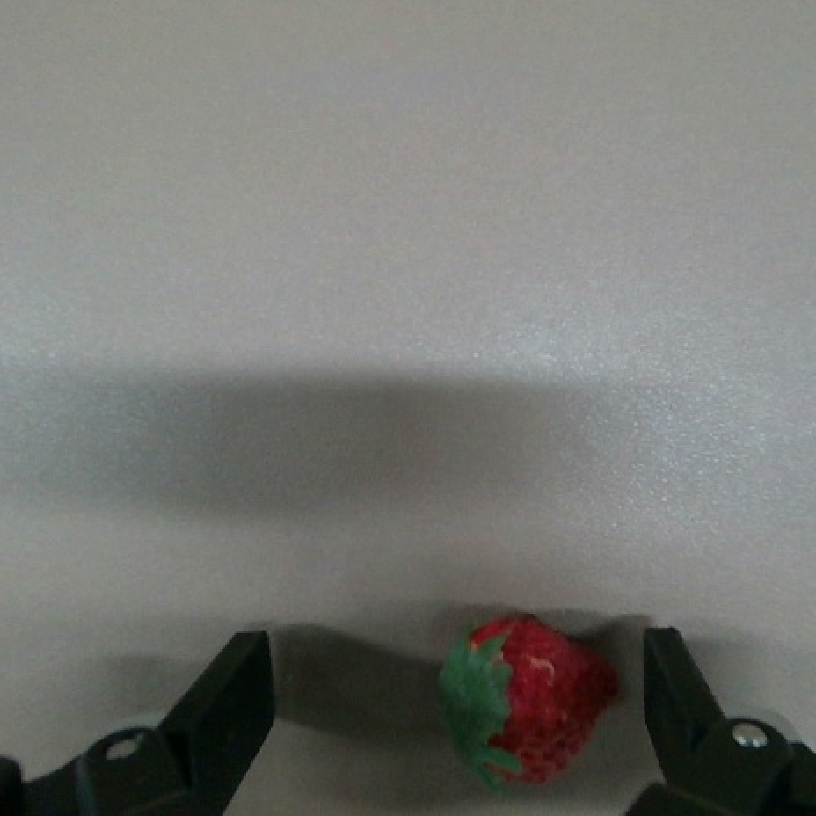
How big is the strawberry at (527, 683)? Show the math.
True size ~ 2.9 cm
Edge pixels: (471, 766), (561, 633)
Size in the image = sqrt((561 - 471)**2 + (766 - 633)**2) = 161 px
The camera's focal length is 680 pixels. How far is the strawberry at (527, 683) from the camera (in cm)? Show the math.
Distance from the camera = focal length * true size / size in the image = 680 * 2.9 / 161 = 12.2 cm
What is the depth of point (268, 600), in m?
0.15
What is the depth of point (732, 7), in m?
0.16
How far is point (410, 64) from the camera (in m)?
0.16
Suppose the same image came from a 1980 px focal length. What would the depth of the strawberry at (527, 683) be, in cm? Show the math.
Distance from the camera = focal length * true size / size in the image = 1980 * 2.9 / 161 = 35.7 cm
